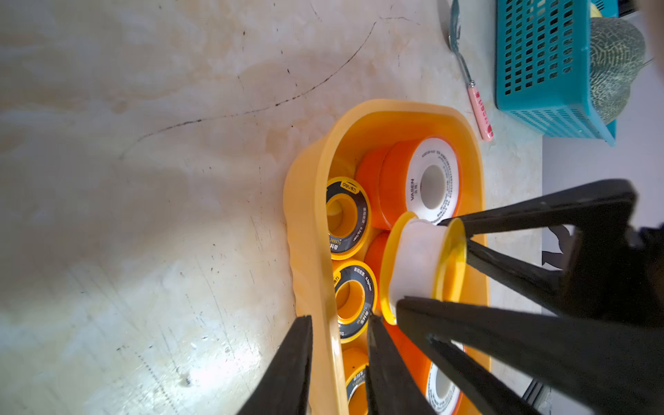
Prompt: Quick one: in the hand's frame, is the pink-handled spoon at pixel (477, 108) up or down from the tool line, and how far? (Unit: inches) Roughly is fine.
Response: It's 2 in up in the gripper's frame.

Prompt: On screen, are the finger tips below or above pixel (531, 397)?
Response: The finger tips appear above pixel (531, 397) in the picture.

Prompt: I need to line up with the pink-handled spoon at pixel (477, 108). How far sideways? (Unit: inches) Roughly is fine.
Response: Maybe 8 in right.

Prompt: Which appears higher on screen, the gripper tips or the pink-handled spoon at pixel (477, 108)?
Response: The pink-handled spoon at pixel (477, 108) is higher in the image.

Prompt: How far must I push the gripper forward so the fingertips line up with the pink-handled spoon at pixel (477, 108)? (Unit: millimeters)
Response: It's 267 mm.

